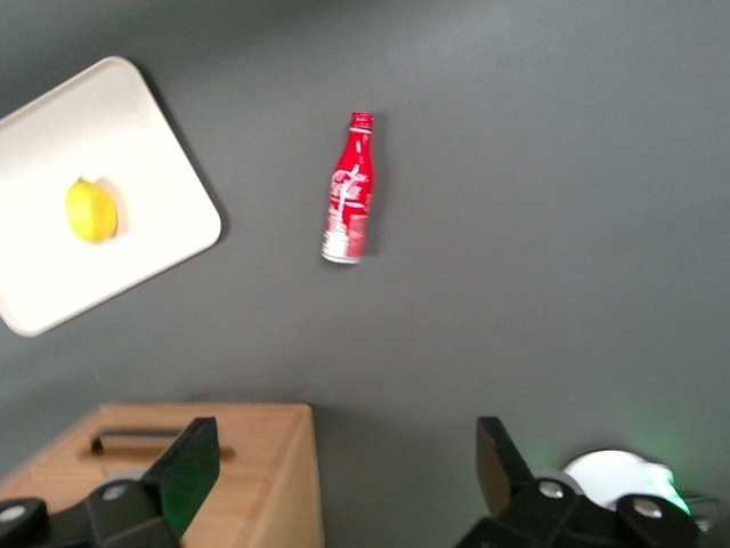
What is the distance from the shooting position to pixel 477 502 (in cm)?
71.3

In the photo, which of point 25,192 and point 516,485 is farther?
point 25,192

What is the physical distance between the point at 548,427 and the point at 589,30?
55.6 centimetres

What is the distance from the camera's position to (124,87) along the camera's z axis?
57.0cm

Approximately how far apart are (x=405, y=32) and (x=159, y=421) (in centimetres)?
63.7

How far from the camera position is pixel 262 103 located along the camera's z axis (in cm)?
57.2

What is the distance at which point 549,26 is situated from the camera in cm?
53.9

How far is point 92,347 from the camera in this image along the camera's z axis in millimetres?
667

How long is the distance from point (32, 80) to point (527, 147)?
0.66 metres

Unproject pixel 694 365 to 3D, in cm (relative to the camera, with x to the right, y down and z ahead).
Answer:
(47.9, 13.5, 64.4)

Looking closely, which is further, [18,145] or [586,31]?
[18,145]

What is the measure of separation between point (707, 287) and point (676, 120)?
237mm

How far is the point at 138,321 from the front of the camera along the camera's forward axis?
65.3 centimetres

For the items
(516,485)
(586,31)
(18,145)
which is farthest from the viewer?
(18,145)

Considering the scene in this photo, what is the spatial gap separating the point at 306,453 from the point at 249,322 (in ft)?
0.68

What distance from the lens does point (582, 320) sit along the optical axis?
631 millimetres

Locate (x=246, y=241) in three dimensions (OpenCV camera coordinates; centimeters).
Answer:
(-17.3, -4.7, 61.8)

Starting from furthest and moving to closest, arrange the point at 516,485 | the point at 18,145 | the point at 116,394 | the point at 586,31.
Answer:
1. the point at 116,394
2. the point at 18,145
3. the point at 586,31
4. the point at 516,485

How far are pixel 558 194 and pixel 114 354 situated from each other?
68.9 cm

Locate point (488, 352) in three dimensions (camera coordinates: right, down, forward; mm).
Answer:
(175, 114, 648)

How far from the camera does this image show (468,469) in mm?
699

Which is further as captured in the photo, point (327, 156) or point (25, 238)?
point (25, 238)

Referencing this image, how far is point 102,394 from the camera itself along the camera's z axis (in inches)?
27.02
